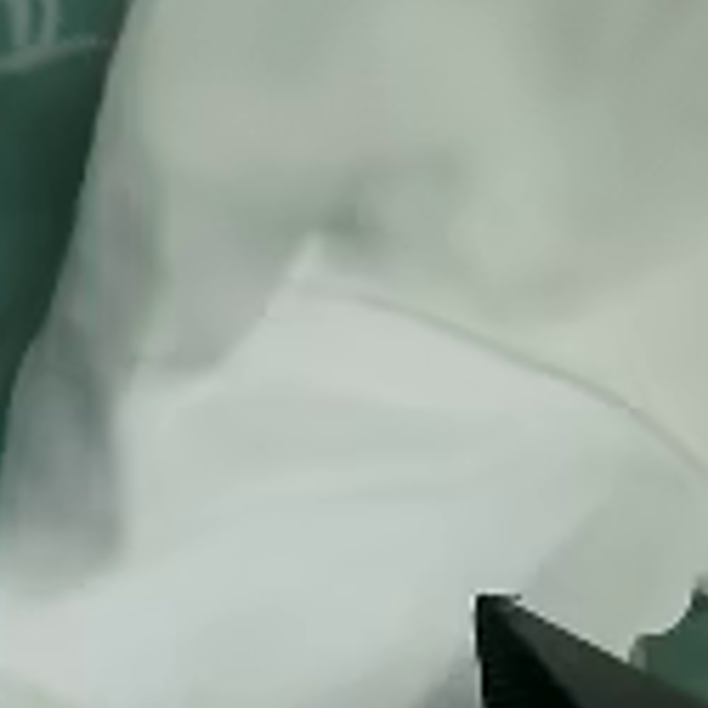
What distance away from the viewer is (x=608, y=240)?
23.2 cm

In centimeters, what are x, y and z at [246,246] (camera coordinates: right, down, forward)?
(-1.5, -1.5, 18.6)

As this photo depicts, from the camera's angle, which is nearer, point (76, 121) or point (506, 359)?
point (76, 121)

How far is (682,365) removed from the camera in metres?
0.271

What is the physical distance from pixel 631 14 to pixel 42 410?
0.100 m

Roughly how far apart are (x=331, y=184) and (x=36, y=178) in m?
0.044

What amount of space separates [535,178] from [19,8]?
92 millimetres

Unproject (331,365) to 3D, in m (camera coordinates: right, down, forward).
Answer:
(-0.004, 0.002, 0.213)

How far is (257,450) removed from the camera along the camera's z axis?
215 mm

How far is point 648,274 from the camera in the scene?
0.246 m

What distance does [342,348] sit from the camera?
0.695 ft

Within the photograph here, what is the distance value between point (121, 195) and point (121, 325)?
0.070 ft

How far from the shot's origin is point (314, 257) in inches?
7.69

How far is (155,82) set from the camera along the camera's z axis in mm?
160

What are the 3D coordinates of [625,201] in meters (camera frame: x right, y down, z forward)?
(0.044, -0.025, 0.228)

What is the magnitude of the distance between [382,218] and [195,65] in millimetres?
45

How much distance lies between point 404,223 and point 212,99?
4.4cm

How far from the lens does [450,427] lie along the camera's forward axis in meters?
0.242

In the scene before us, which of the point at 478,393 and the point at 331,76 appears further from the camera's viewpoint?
the point at 478,393

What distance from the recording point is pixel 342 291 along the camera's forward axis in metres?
0.203
